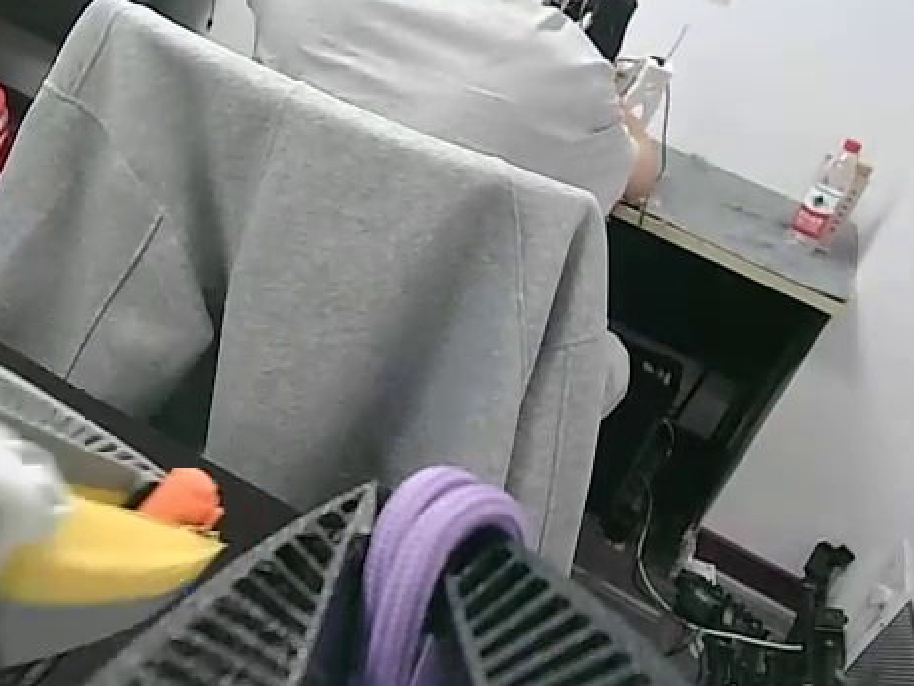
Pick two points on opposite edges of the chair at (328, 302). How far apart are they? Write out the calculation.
True span ≈ 57.9 cm
Edge pixels: (4, 166), (600, 417)
Span in pixels = √((600 − 4)² + (417 − 166)²) = 647 px
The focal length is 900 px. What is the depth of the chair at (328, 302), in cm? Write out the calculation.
Depth = focal length × true span / span in pixels = 900 × 57.9 / 647 = 80.5 cm
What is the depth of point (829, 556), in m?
1.96
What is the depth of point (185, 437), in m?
0.91
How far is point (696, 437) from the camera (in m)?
2.09
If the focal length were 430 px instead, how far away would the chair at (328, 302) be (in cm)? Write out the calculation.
Depth = focal length × true span / span in pixels = 430 × 57.9 / 647 = 38.5 cm
